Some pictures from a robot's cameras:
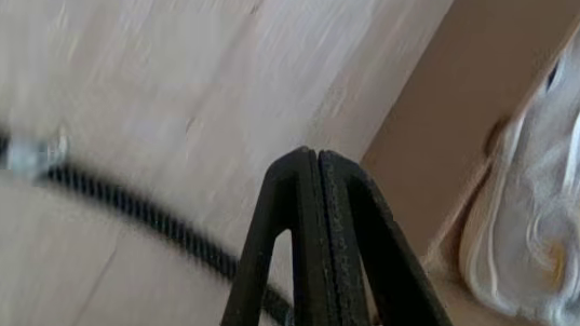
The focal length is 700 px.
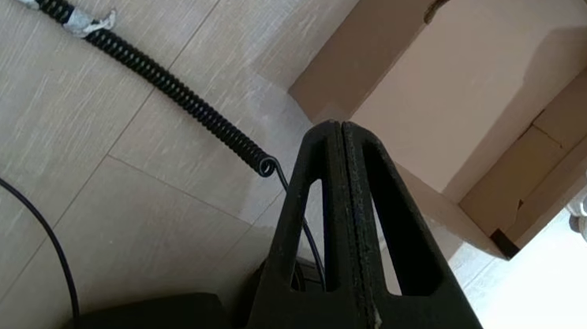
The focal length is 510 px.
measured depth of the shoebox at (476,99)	65.6 cm
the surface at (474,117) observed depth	66.9 cm
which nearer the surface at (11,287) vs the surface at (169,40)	the surface at (169,40)
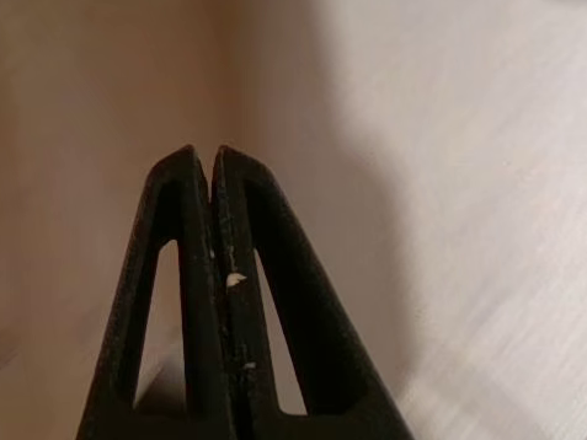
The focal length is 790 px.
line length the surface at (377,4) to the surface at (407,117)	4.4 cm
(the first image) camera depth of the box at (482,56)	45.6 cm
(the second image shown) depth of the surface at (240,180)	62.2 cm
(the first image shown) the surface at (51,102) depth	47.0 cm
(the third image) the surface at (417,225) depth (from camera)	30.9 cm
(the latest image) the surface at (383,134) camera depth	28.1 cm
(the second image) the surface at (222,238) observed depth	65.8 cm
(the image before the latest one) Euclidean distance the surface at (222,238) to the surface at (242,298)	9.4 cm
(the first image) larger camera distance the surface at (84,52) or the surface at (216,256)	the surface at (216,256)
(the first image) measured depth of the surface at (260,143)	52.4 cm
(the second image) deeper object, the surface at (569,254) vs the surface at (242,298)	the surface at (569,254)
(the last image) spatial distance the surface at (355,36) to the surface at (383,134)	4.2 cm
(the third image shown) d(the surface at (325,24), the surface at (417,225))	9.1 cm
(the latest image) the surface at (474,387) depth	38.0 cm
